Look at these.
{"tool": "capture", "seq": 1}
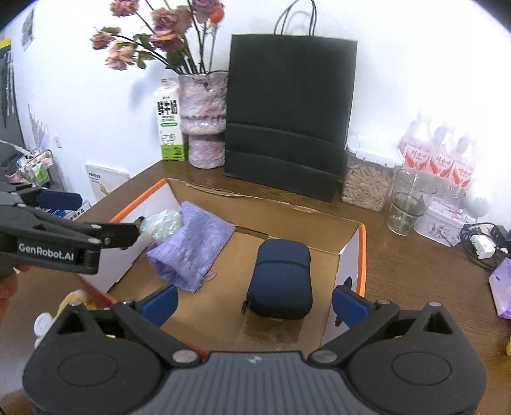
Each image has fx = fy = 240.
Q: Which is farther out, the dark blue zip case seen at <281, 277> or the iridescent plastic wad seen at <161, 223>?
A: The iridescent plastic wad
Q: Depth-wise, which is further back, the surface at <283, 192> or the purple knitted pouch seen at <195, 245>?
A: The surface at <283, 192>
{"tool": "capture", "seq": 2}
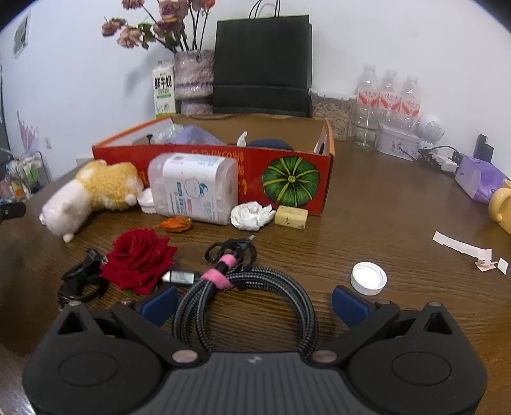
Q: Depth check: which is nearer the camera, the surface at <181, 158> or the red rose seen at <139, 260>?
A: The red rose seen at <139, 260>
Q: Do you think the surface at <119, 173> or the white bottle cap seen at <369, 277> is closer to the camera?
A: The white bottle cap seen at <369, 277>
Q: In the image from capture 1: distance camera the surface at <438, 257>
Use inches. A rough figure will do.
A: 14 inches
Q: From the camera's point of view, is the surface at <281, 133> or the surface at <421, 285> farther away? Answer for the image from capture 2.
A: The surface at <281, 133>
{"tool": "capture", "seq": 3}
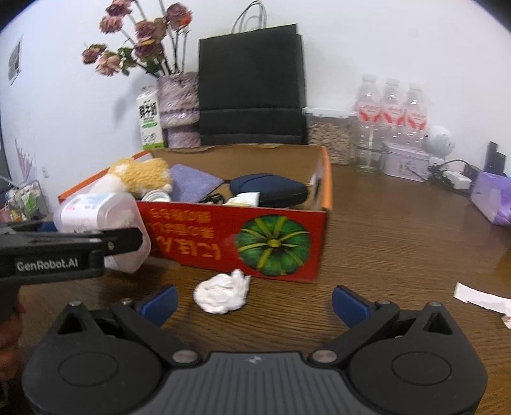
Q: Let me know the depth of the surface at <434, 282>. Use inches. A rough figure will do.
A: 7 inches
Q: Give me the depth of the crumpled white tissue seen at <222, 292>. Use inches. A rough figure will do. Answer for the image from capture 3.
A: 7 inches
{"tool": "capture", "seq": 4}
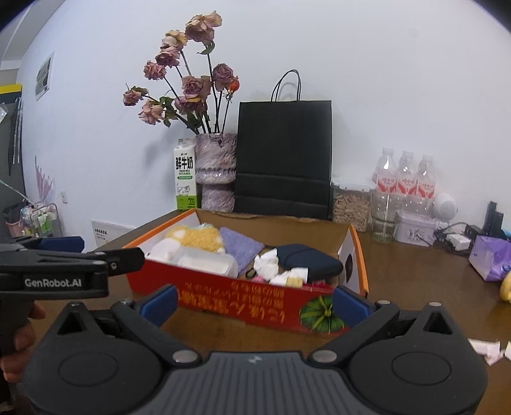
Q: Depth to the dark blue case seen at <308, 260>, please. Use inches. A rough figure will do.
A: 14 inches
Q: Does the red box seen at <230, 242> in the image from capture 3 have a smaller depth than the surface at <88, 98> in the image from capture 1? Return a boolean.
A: True
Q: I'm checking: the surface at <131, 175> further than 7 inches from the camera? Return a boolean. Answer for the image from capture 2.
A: True
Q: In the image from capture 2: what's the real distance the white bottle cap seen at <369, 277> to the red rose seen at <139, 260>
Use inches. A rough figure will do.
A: 7 inches
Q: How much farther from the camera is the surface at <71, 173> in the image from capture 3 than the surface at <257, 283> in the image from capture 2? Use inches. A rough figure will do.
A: 33 inches
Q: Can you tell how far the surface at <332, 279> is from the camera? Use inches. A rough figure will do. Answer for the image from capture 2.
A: 7 inches
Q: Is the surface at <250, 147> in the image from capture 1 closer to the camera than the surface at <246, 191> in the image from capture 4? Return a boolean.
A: True
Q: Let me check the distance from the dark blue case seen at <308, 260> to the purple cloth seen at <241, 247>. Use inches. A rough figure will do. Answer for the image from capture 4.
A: 6 inches
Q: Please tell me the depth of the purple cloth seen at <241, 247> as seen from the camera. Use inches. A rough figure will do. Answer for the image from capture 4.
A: 18 inches
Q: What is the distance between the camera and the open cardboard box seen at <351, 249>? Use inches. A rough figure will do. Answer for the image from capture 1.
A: 12 inches
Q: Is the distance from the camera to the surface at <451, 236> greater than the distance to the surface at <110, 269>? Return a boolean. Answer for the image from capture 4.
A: True
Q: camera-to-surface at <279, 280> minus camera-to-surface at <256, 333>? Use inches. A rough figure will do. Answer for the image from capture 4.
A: 2 inches
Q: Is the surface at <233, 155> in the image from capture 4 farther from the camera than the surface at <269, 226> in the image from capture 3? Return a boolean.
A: True
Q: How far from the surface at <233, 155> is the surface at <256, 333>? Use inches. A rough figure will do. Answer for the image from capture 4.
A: 21 inches
